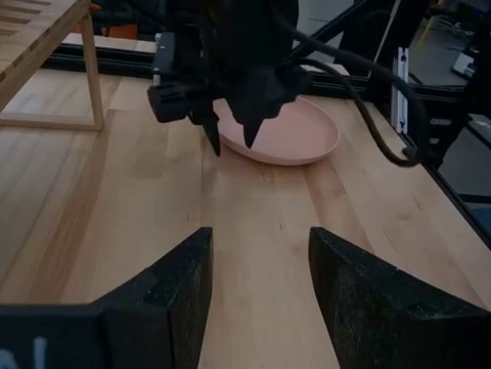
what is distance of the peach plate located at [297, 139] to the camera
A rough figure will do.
Maybe 50 centimeters.
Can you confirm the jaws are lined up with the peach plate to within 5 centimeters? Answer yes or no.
no
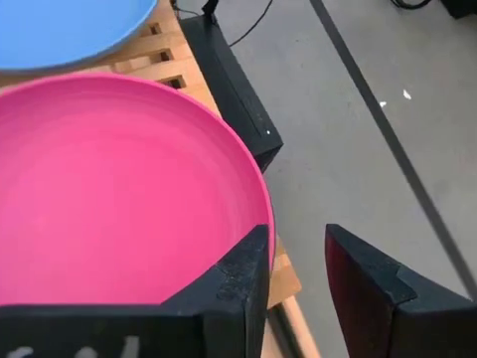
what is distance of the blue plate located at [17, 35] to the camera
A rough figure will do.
Maybe 24 centimeters.
